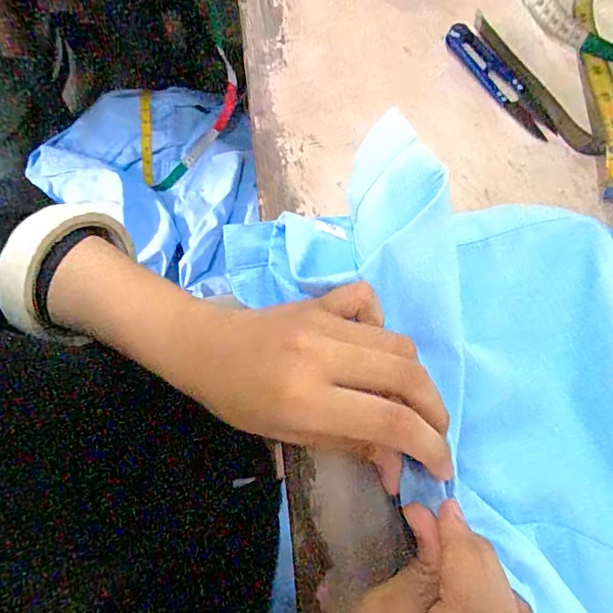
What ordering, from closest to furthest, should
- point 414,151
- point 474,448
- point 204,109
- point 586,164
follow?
point 414,151 < point 474,448 < point 586,164 < point 204,109

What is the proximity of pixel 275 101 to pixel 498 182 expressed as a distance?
170 millimetres

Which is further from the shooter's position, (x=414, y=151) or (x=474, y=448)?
(x=474, y=448)

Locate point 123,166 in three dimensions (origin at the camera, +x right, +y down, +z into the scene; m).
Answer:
(-0.340, -0.261, 0.861)

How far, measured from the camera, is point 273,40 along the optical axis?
34.6 centimetres

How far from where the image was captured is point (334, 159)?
326mm

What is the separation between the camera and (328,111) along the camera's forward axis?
0.333 meters

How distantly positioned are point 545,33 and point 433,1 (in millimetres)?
88

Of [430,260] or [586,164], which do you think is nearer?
[430,260]

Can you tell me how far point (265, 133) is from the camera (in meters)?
0.330

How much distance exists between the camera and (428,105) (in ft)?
1.095

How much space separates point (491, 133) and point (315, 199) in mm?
136

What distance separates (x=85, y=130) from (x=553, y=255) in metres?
0.901

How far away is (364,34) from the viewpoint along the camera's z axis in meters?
0.351

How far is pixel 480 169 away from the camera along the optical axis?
0.325 metres

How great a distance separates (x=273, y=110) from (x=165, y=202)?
545 millimetres

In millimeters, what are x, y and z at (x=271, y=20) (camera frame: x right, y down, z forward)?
(-27, -219, 353)

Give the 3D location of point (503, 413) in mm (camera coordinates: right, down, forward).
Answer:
(110, 60, 257)

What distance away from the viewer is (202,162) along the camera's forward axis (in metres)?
0.832

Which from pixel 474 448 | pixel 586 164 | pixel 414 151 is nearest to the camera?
pixel 414 151

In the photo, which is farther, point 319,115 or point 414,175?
point 319,115

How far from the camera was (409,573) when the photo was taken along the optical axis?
19.7 cm

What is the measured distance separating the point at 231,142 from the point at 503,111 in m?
0.598
